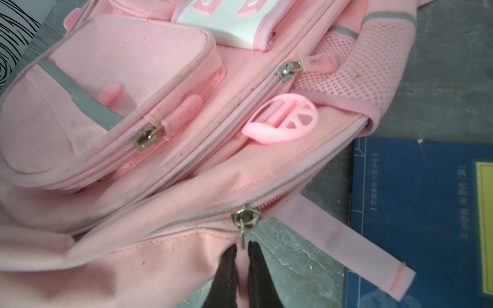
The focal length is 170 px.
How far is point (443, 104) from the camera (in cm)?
16.3
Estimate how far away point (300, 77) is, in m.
0.117
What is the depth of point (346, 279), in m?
0.153
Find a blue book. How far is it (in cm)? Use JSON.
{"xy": [422, 200], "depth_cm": 14.5}
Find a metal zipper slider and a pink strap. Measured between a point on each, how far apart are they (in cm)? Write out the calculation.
Metal zipper slider: pixel (293, 66), depth ≈ 11.1 cm
Pink strap: pixel (334, 238), depth ≈ 14.3 cm
Gap in the image plane ≈ 12.6 cm
Depth gap = 14.3 - 11.1 = 3.2 cm
Distance = √(gap in the image plane² + depth gap²) = √(12.6² + 3.2²) = 13.0 cm
